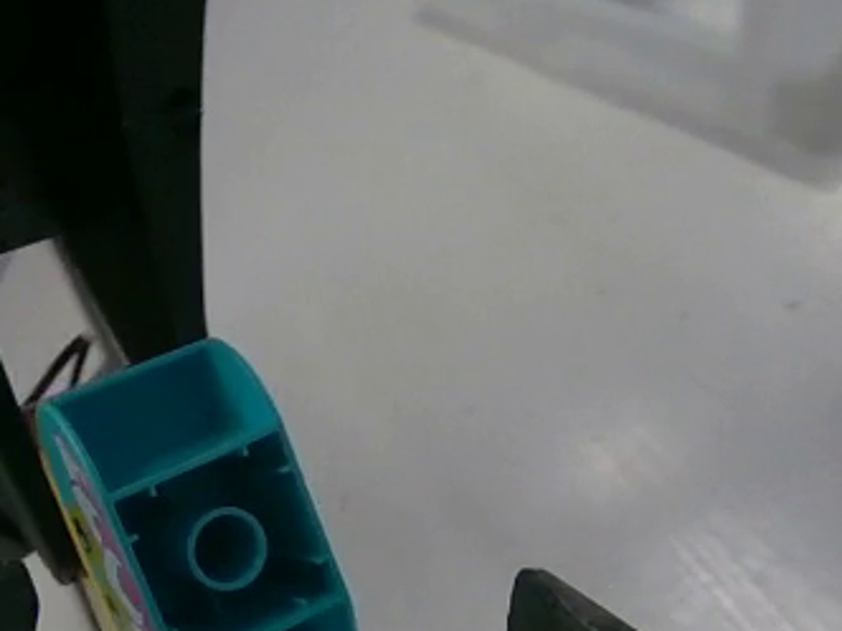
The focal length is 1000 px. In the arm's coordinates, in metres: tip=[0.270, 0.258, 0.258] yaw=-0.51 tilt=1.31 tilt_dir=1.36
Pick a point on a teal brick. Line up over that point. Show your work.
Teal brick: pixel (209, 535)
Spot straight below the gripper: (339, 596)
Gap right in the picture ≈ -0.012 m
Gap up in the picture ≈ 0.009 m
Picture right, in the arm's axes = (cos(yaw), sin(yaw)) = (cos(-0.51), sin(-0.51)) = (0.873, -0.488)
Picture up, in the arm's axes = (-sin(yaw), cos(yaw)) = (0.488, 0.873)
Move = gap right × picture right + gap up × picture up = -0.012 × (0.873, -0.488) + 0.009 × (0.488, 0.873) = (-0.006, 0.014) m
New position = tip + move = (0.270, 0.258) + (-0.006, 0.014) = (0.264, 0.272) m
Length of the move = √((-0.006)² + 0.014²) = 0.015 m
Lined up to begin with (within 0.02 m)? 0.015 < 0.02, so yes
